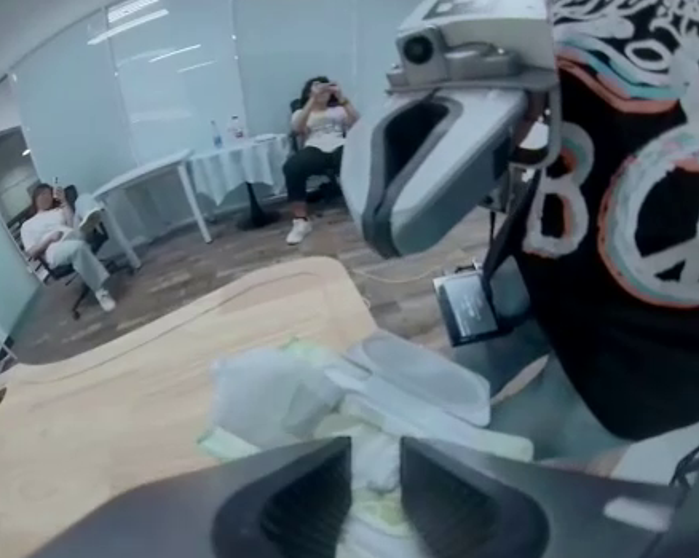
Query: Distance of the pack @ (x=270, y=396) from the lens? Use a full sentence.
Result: The distance between the camera and the pack @ (x=270, y=396) comes out to 8.1 centimetres.
